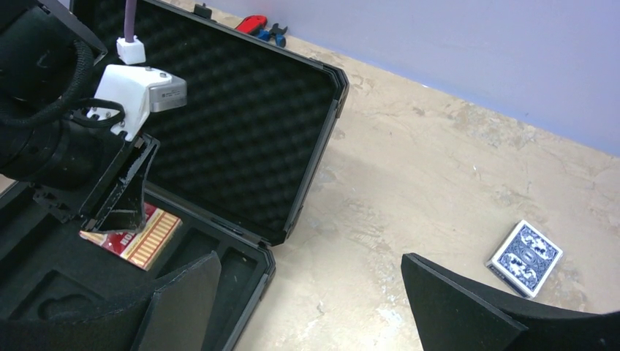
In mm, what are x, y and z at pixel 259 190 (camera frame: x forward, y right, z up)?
(381, -67, -13)

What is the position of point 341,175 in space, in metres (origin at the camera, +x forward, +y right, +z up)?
(0.491, 0.039, 0.006)

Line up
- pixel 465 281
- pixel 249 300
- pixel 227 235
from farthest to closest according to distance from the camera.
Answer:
pixel 227 235
pixel 249 300
pixel 465 281

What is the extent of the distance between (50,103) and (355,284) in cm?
35.9

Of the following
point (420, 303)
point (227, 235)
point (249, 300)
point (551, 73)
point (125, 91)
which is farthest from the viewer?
point (551, 73)

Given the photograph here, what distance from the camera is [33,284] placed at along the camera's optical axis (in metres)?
0.333

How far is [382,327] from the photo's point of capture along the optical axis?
39.0 cm

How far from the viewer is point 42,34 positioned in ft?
0.592

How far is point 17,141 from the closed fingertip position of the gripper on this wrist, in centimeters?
21.5

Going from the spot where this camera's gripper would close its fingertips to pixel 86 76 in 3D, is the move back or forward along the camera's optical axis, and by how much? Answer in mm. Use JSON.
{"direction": "forward", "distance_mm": 58}

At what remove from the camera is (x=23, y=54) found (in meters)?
0.181

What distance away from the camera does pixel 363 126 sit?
1.776ft

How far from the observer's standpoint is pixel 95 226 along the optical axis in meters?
0.279

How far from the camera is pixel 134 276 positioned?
0.344 m

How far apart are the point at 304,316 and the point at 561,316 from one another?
36.1cm

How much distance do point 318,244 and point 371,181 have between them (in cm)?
13.1

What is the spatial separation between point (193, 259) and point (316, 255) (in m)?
0.155

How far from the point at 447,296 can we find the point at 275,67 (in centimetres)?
29.6

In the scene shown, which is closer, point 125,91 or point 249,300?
point 125,91

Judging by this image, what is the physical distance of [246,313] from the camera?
0.339 meters

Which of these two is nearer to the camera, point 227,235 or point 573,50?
point 227,235

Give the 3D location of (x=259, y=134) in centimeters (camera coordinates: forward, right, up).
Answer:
(36.4, -6.4, 5.2)

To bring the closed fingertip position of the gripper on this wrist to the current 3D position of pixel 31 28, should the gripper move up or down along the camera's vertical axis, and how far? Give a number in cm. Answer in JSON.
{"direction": "up", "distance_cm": 12.1}

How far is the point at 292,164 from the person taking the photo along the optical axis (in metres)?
0.360

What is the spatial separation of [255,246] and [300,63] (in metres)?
0.209

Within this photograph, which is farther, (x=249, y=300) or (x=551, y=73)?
(x=551, y=73)

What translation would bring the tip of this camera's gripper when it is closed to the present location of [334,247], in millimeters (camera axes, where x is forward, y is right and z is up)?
(289, 28, -57)
